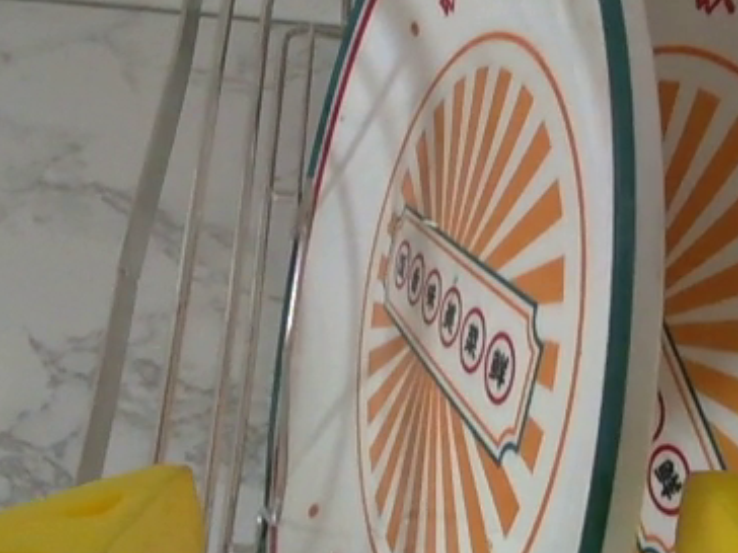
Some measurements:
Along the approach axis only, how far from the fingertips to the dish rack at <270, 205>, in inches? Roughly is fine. 7
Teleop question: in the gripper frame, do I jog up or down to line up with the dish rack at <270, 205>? down
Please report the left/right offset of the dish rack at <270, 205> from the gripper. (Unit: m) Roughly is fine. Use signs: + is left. 0.06
